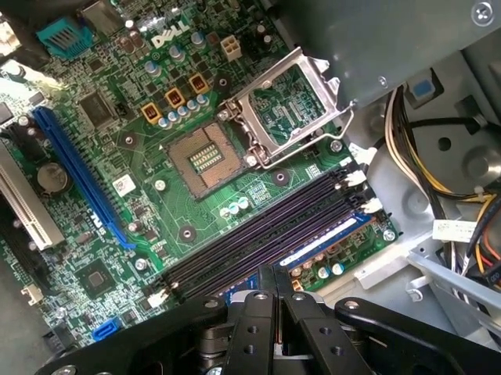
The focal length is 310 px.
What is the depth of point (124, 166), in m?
0.21
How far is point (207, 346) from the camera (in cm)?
10.4
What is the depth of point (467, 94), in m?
0.22
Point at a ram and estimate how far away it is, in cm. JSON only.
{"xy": [325, 244], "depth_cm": 18.2}
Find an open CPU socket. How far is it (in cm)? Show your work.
Location: (205, 160)
Edge pixels: (182, 177), (339, 81)
Size in pixels = sqrt((339 - 182)^2 + (177 - 81)^2) = 184 px
True size ≈ 11.6 cm
Depth = focal length * true size / size in pixels = 310 * 11.6 / 184 = 19.5 cm
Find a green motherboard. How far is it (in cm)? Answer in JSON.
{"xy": [142, 196], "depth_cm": 21.2}
